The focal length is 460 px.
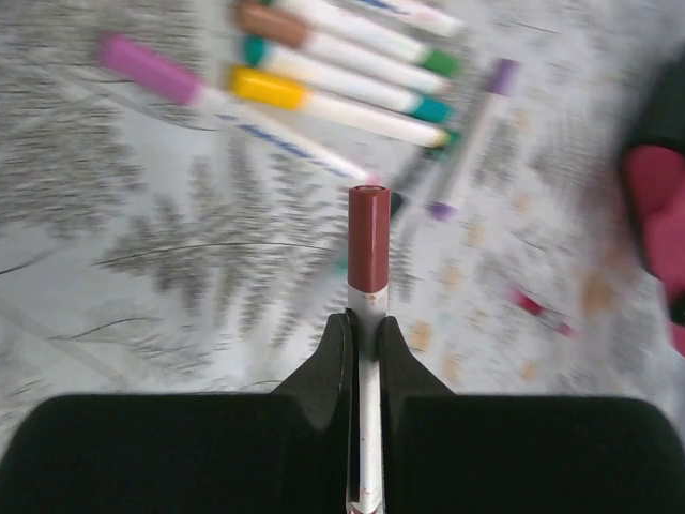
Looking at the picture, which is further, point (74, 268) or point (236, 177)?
point (236, 177)

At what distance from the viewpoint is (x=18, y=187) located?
149mm

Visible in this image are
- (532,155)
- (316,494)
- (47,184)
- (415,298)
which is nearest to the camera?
(316,494)

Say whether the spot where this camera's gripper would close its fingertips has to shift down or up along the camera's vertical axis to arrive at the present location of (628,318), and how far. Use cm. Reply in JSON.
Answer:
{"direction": "down", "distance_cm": 4.8}

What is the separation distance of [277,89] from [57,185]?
3.42 inches

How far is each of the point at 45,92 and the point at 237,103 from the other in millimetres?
61

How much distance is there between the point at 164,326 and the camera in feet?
0.584

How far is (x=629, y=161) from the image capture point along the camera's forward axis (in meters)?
0.419

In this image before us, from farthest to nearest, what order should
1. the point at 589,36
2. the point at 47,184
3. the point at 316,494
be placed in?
the point at 589,36 > the point at 47,184 > the point at 316,494

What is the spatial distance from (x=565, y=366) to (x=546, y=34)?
27.5cm

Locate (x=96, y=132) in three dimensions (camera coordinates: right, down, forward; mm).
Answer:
(-82, -42, 160)

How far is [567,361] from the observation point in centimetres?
39.6

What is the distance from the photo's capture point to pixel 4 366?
0.149 metres

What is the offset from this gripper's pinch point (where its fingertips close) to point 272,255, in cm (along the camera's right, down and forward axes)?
(-3.9, -2.1, 5.6)

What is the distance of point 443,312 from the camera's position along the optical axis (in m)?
0.282

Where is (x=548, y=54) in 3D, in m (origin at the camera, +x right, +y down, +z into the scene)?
(0.158, -0.155, 0.340)

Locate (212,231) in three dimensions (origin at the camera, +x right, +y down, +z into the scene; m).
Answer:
(-0.051, -0.010, 0.187)

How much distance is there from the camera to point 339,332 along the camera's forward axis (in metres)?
0.123

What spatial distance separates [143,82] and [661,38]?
57.6 centimetres

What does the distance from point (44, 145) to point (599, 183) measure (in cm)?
42.8

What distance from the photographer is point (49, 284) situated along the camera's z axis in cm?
15.5

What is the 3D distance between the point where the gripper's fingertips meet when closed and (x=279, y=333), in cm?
7.2

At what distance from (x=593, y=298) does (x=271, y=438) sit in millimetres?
459

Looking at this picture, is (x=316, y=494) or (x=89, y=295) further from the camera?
(x=89, y=295)

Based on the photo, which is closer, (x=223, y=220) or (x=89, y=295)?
(x=89, y=295)

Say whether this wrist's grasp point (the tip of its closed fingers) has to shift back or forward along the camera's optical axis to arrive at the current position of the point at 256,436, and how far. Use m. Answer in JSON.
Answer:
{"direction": "back", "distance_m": 0.116}

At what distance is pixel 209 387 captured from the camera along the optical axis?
19.1cm
